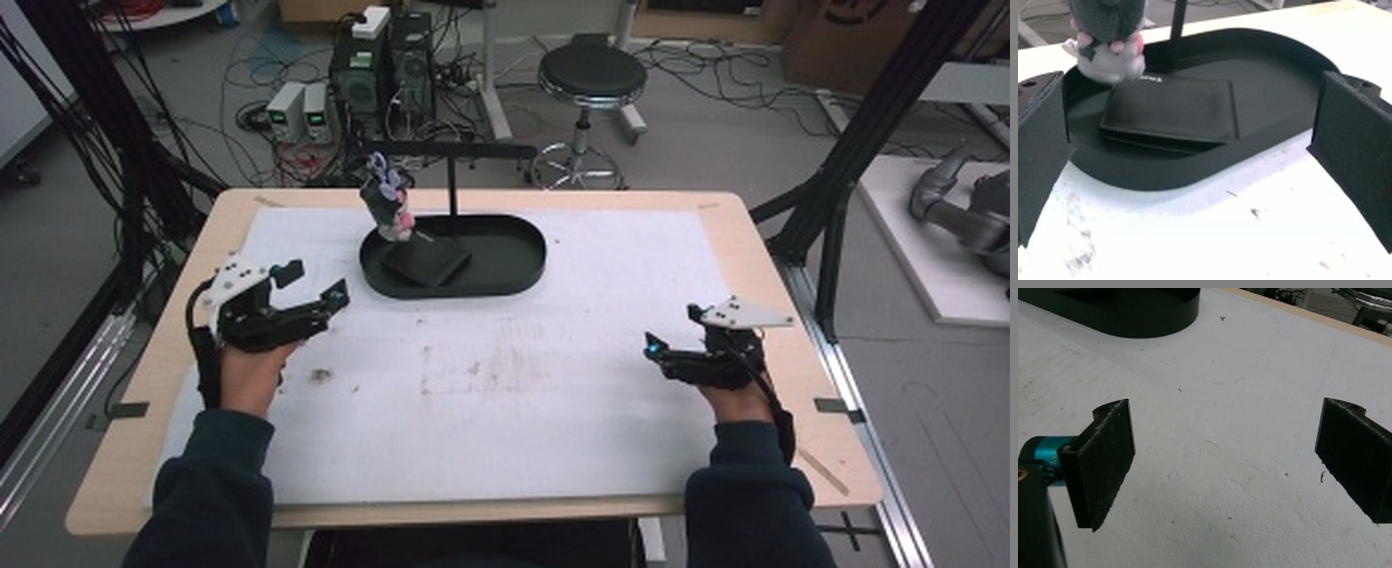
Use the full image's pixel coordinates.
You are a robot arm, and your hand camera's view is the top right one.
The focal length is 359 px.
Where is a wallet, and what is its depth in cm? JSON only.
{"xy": [1173, 110], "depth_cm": 30.4}
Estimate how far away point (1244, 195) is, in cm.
25.8
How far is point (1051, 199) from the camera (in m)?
0.238
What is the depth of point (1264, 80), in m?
0.395
